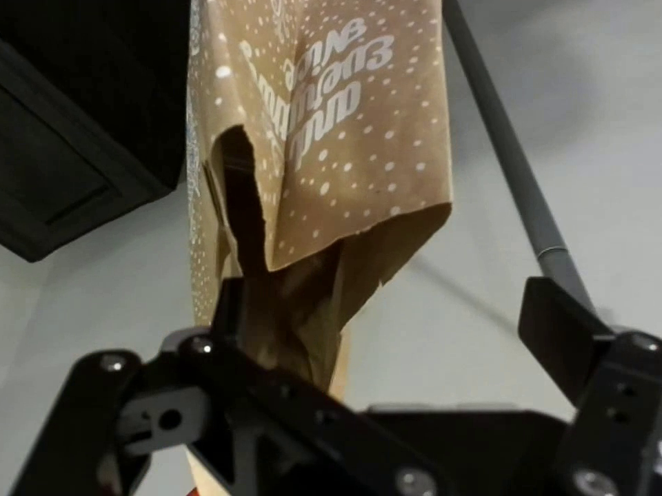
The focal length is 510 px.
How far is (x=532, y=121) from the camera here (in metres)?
0.79

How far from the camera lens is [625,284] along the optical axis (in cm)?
58.8

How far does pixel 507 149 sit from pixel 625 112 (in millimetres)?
250

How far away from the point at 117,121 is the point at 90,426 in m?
1.05

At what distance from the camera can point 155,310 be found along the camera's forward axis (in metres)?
1.12

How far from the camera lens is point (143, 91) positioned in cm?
107.4

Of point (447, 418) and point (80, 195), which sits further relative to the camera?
point (80, 195)

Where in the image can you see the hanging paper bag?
(372, 158)

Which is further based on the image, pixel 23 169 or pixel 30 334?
pixel 30 334

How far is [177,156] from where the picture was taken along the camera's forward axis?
45.01 inches

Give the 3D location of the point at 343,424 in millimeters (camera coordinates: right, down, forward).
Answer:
(2, 29, 84)

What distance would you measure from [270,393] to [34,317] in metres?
1.60

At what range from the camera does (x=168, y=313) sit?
108.6 centimetres

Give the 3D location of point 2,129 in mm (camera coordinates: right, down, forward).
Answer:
(-690, -249, 1016)

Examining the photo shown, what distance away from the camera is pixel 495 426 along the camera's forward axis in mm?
94

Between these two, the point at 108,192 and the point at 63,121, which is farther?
the point at 108,192

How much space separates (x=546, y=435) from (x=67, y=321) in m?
1.44

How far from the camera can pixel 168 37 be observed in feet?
3.75
